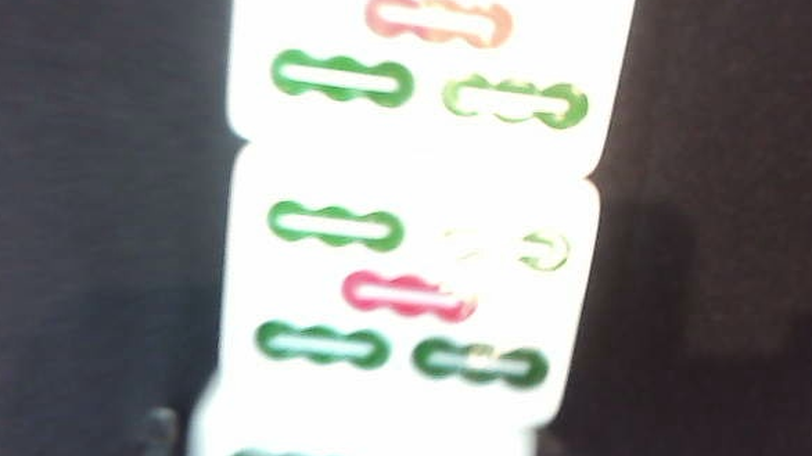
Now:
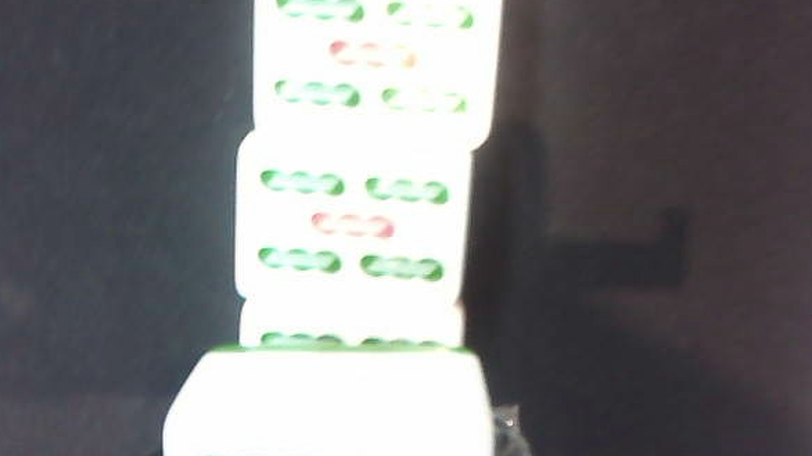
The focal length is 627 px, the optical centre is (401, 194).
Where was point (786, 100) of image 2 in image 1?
out of view
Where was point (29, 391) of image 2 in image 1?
out of view
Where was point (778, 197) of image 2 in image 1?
out of view
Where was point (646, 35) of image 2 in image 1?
out of view
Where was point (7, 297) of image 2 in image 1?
out of view
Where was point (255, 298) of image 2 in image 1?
[262, 142]
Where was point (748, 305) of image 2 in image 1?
out of view
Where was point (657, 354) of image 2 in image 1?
out of view
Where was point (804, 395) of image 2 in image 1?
out of view
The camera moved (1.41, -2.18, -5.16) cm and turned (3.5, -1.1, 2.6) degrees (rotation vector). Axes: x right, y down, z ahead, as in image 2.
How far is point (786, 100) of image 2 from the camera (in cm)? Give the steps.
Match in image 1: out of view, so can't triangulate
Estimated depth ≈ 13.9 cm
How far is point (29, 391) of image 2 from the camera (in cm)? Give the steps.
Match in image 1: out of view, so can't triangulate
Estimated depth ≈ 15.4 cm
